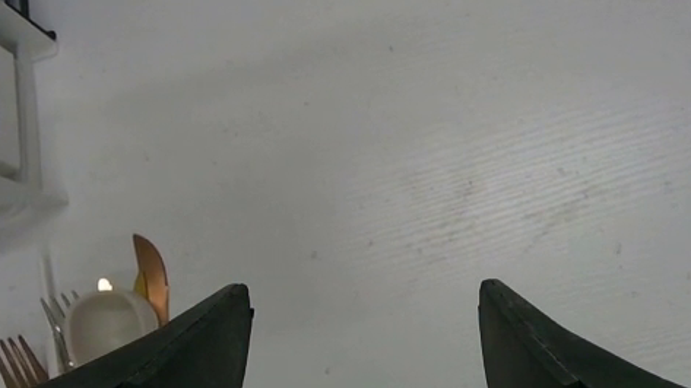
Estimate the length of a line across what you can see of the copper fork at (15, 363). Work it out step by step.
True span ≈ 2.1 cm
Edges: (0, 370), (33, 355)
Span in the image = √((33 − 0)² + (370 − 355)²) = 36 px
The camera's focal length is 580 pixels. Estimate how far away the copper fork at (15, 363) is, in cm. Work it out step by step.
Distance from the camera = focal length × true span / span in the image = 580 × 2.1 / 36 = 33.8 cm
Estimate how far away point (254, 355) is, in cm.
31.7
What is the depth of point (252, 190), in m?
0.335
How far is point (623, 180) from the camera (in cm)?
31.6
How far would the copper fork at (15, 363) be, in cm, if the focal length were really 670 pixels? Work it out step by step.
Distance from the camera = focal length × true span / span in the image = 670 × 2.1 / 36 = 39.1 cm
